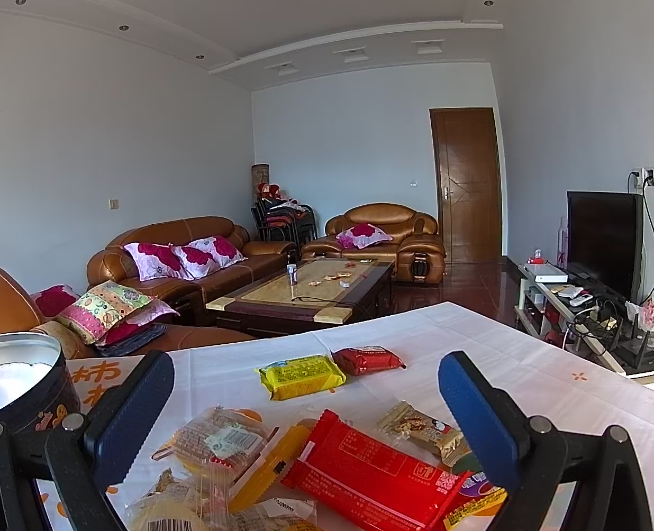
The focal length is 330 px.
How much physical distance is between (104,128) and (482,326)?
124.00 inches

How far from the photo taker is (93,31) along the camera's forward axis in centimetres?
183.8

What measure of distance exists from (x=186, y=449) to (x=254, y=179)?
15.440 feet

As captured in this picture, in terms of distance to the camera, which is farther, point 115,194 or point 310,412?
point 115,194

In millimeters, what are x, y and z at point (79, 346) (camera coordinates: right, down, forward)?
(-895, 303, 907)

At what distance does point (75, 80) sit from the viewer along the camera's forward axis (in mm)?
1828

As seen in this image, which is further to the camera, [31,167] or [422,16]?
[422,16]

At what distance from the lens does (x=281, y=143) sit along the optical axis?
4456mm

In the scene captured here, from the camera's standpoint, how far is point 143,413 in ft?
0.245

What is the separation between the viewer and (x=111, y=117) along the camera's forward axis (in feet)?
7.519

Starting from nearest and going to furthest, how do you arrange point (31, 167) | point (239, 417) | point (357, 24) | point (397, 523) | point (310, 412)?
point (397, 523), point (239, 417), point (310, 412), point (31, 167), point (357, 24)

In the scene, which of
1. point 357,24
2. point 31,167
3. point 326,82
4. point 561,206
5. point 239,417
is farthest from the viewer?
point 326,82

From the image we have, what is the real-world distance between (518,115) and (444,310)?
134.99 inches

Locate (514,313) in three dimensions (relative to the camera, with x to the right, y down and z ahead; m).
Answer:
(1.561, 0.404, 2.371)

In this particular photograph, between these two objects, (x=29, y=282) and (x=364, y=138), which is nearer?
(x=29, y=282)

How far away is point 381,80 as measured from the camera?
152.62 inches

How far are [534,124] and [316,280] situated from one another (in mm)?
2567

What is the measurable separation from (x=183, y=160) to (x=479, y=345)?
3621 mm

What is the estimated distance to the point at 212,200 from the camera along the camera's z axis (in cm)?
374.1

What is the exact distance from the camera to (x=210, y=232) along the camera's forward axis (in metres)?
3.306

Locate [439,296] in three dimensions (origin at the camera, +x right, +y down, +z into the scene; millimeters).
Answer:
(1093, 300, 3010)

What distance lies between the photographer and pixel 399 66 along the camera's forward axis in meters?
3.761

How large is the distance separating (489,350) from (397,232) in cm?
335.2
